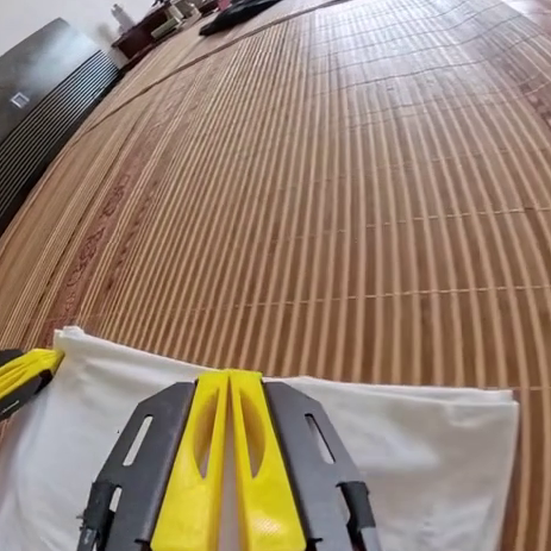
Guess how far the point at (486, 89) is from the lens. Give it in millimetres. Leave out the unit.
317
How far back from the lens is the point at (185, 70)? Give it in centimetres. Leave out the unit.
93.3
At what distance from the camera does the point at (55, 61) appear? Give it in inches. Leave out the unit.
67.5
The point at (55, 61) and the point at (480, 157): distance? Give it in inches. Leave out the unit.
100.0
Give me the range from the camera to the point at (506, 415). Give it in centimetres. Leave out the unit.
15.3
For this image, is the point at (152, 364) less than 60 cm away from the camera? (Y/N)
Y
